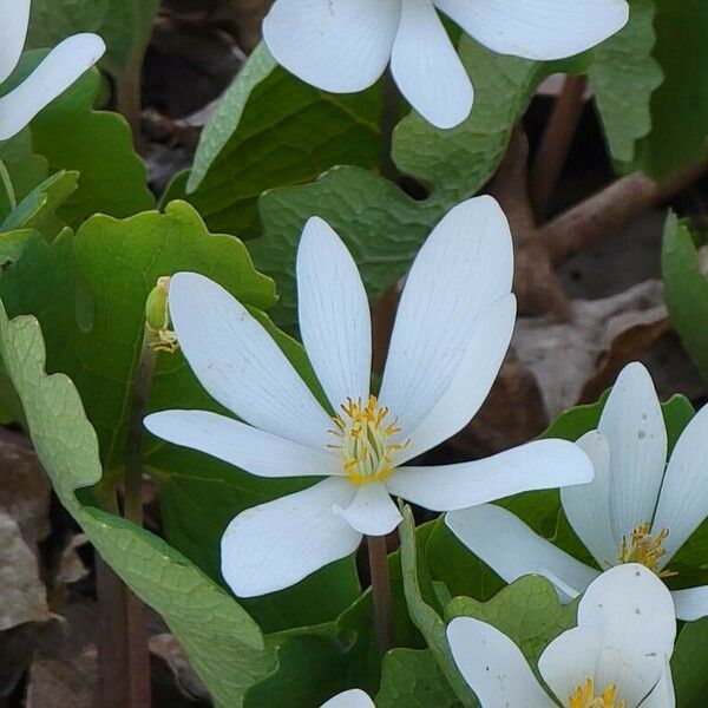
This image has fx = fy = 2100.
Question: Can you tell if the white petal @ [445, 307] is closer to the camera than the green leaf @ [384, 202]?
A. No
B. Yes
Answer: B

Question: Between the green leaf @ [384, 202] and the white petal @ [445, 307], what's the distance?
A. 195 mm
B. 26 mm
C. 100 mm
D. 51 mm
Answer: D

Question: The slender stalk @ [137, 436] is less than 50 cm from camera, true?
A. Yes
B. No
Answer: A

